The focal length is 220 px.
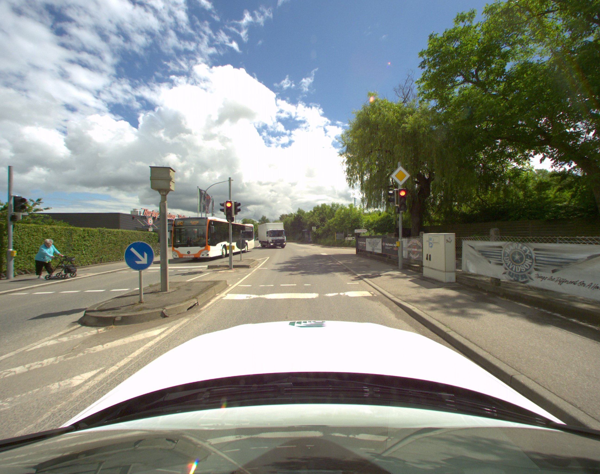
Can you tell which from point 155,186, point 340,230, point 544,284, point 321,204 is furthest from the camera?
point 321,204

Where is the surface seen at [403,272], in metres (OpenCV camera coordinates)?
(3.59, 1.32, 8.10)

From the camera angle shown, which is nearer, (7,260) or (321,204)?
(7,260)

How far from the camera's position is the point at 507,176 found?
16.9 metres

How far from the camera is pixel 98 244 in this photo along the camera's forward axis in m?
12.6

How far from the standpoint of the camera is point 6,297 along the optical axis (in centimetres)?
623

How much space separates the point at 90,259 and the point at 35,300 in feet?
25.8

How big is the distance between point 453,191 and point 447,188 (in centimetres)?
52

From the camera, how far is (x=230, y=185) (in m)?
10.5

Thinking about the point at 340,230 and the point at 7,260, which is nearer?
the point at 7,260

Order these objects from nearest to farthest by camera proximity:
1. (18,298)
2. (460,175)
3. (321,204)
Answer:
(18,298) → (460,175) → (321,204)

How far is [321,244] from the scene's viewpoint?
40329mm

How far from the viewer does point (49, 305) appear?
17.4 feet

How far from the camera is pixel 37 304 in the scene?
5.37 meters

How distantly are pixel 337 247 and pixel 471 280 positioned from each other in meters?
27.3

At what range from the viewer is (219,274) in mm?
9000

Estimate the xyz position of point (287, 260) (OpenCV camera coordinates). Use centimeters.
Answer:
(-105, 155, 1429)

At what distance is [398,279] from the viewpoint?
275 inches

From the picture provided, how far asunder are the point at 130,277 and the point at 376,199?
15.6 m

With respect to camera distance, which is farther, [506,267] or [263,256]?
[263,256]

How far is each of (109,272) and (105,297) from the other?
6.05 m

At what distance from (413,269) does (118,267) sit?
14.3 metres

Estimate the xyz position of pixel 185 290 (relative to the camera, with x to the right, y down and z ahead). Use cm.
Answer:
(-299, 136, 565)
